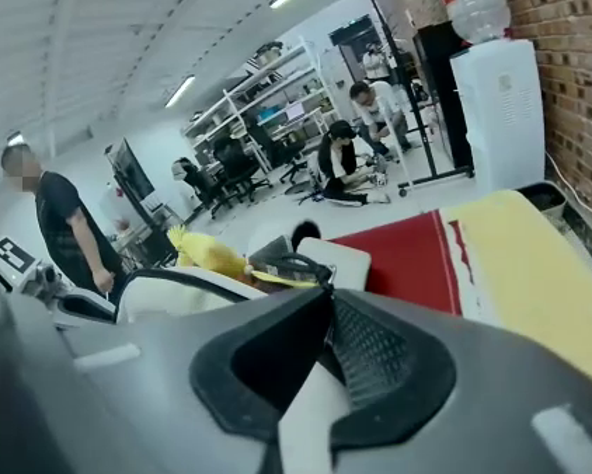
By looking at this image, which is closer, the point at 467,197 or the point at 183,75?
the point at 467,197

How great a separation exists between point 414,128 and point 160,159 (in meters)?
5.021

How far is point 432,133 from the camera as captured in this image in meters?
1.750

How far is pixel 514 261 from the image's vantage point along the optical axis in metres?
0.127

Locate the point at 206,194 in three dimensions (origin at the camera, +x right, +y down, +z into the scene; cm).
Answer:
(-161.0, -71.1, 367.5)

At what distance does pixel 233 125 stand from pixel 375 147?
11.170ft

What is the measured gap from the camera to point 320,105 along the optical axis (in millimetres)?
3251

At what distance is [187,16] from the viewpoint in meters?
1.788

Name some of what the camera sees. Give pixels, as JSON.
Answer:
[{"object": "yellow table", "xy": [539, 281]}]

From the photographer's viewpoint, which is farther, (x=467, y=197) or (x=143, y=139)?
(x=143, y=139)

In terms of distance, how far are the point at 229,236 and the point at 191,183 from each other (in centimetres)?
151.8

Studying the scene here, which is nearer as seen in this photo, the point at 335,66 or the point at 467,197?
the point at 467,197

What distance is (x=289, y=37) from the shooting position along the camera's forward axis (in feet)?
10.338

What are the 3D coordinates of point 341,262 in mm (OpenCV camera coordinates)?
(41, 24, 192)

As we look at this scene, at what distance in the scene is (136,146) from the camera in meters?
3.783

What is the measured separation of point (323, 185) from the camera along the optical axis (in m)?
2.005

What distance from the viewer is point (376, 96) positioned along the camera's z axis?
1.506 m

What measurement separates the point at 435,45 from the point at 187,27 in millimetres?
3414
